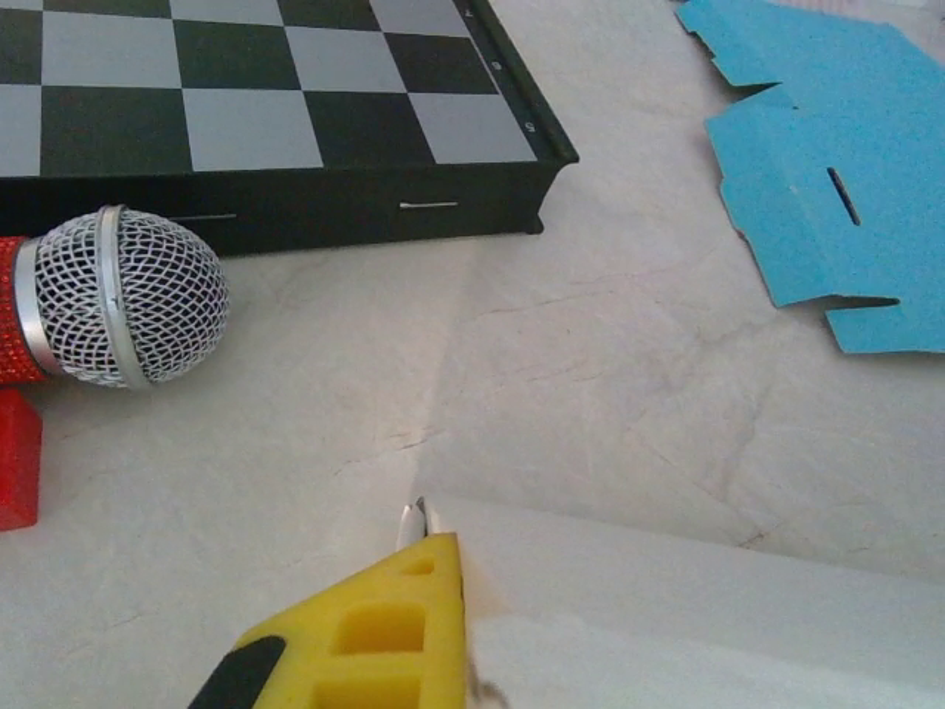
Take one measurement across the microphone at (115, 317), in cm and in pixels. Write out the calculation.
Actual size ≈ 4.7 cm
Edges: (115, 207), (115, 387)
Size in the image = 387 - 207 = 180 px
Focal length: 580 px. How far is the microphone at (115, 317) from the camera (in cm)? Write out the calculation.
Depth = focal length × actual size / size in the image = 580 × 4.7 / 180 = 15.1 cm
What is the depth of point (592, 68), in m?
0.34
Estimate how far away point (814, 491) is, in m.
0.22
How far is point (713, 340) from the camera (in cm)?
24.9
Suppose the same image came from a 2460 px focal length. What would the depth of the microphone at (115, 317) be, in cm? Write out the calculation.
Depth = focal length × actual size / size in the image = 2460 × 4.7 / 180 = 64.2 cm
